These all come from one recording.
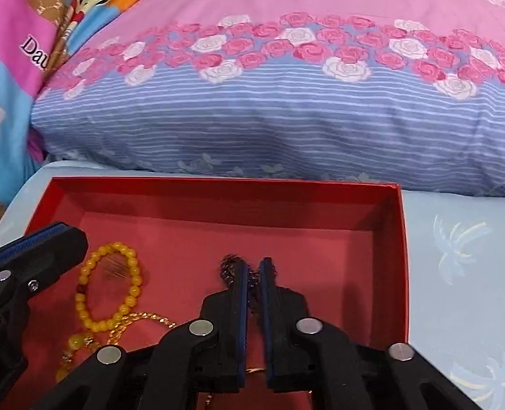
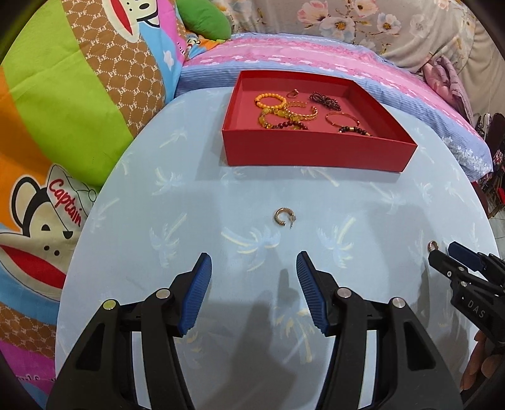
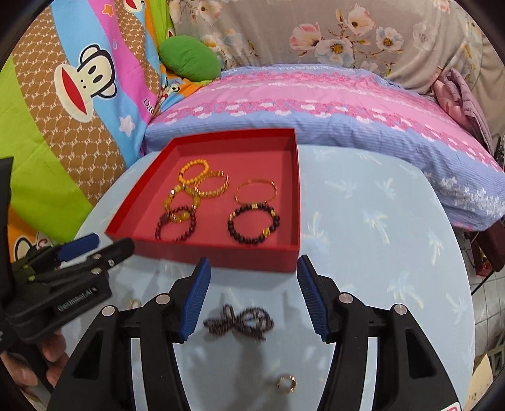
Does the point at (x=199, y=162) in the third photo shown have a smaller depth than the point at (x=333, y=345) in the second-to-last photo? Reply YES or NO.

NO

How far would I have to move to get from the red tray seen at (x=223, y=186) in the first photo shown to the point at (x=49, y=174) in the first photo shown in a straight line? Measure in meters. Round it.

0.25

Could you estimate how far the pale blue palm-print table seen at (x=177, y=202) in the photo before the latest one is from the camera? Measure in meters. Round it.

0.19

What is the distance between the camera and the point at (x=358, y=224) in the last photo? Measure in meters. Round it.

0.22

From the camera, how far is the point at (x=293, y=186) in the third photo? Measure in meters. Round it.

0.27

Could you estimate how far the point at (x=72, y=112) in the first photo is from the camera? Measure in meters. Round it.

0.27

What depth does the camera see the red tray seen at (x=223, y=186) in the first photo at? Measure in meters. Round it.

0.16

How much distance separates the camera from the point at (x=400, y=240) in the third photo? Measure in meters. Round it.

0.19

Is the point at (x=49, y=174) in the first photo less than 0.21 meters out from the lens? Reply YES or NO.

NO

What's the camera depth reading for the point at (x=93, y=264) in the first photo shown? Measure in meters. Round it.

0.19

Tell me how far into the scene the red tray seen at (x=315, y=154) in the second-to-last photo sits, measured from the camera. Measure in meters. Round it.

0.20

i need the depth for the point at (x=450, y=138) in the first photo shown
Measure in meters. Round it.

0.17

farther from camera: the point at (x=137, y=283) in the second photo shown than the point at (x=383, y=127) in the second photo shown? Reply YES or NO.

NO

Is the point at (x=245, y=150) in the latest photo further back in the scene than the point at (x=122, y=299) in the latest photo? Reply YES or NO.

YES

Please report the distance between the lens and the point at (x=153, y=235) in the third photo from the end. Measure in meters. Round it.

0.20

